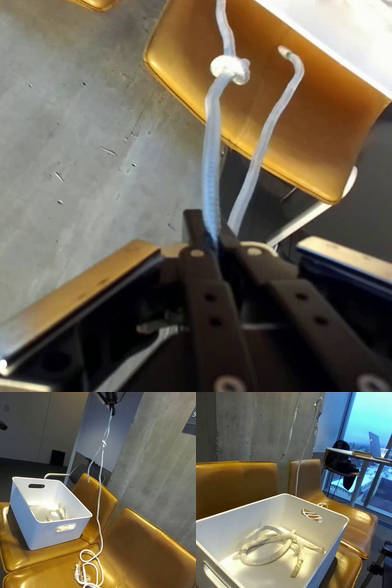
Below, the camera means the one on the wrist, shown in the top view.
Measured in 3D, the distance from point (163, 27) to point (60, 202) is 280 mm.
The 3D distance between point (318, 90) and point (89, 120) comes to 362 mm.
Point (89, 120) sits 567 mm from the camera.
A straight line from point (96, 309) to point (227, 333) would be 34 mm long.
From where the picture was taken, point (60, 202) is about 477 mm away.
